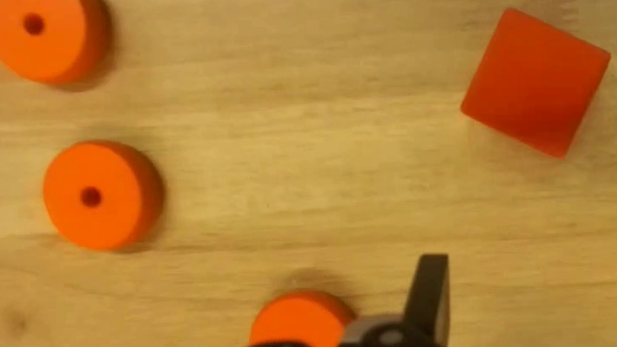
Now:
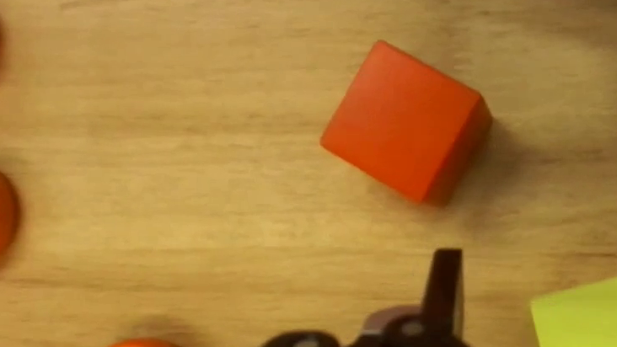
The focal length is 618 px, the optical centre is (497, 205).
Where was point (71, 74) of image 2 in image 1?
[188, 51]
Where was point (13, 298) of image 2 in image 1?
[170, 264]
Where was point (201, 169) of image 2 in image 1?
[329, 134]
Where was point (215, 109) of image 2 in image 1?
[334, 76]
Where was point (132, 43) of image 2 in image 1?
[243, 16]
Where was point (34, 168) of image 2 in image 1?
[169, 144]
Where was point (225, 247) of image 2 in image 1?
[361, 203]
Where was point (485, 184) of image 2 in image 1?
[597, 128]
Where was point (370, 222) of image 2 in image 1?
[493, 171]
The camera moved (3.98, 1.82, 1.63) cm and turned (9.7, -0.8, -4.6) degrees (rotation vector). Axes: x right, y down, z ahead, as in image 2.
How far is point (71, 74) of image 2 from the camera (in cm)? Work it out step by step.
In image 1: (188, 51)
Lens distortion: small
With the camera's turn undone = (188, 51) rotated by (-9.7, 0.8, 4.6) degrees = (216, 136)
Parallax in x = 216 - 71 = 145 px
Pixels from centre = 216 - 497 = -281 px
Depth = (focal length × move right - pixels from centre × move ahead) / parallax = (618 × 3.98 - (-281) × 1.63) / 145 = (2459.64 - (-458.03)) / 145 = 2917.67 / 145 = 20.1 cm
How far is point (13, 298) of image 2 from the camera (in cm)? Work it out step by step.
In image 1: (170, 264)
Lens distortion: small
With the camera's turn undone = (170, 264) rotated by (-9.7, 0.8, 4.6) degrees = (164, 344)
Parallax in x = 164 - 13 = 151 px
Pixels from centre = 164 - 497 = -333 px
Depth = (focal length × move right - pixels from centre × move ahead) / parallax = (618 × 3.98 - (-333) × 1.63) / 151 = (2459.64 - (-542.79)) / 151 = 3002.43 / 151 = 19.9 cm
